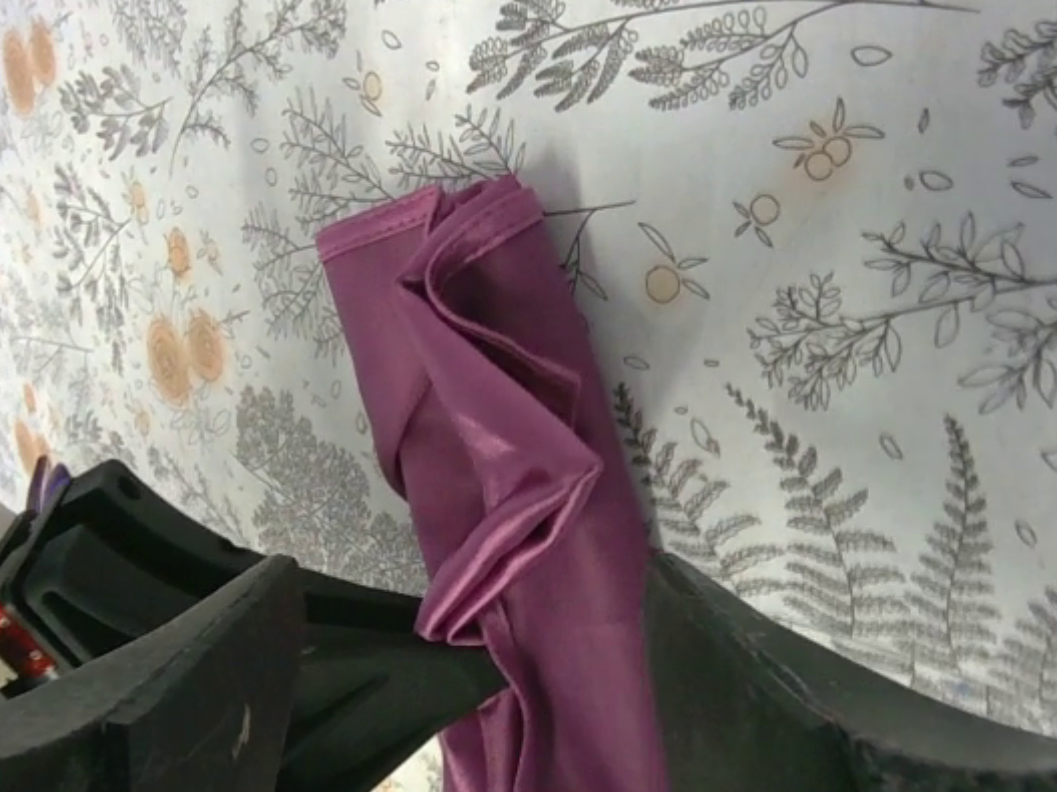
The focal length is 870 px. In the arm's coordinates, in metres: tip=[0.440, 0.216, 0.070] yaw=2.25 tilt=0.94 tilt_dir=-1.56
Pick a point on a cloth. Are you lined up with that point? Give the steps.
Cloth: at (464, 327)
Going straight down, the gripper lands at: (695, 474)
Error right in the image ≈ -0.033 m
Error up in the image ≈ 0.033 m
Image right, in the arm's axes = (cos(yaw), sin(yaw)) = (cos(2.25), sin(2.25)) = (-0.628, 0.778)
Image up, in the arm's axes = (-sin(yaw), cos(yaw)) = (-0.778, -0.628)
Move = error right × image right + error up × image up = -0.033 × (-0.628, 0.778) + 0.033 × (-0.778, -0.628) = (-0.005, -0.046) m
Target = tip + move = (0.440, 0.216) + (-0.005, -0.046) = (0.435, 0.170) m
Distance to move = √((-0.005)² + (-0.046)²) = 0.046 m
Lined up (within 0.02 m)? 0.046 ≥ 0.02, so no
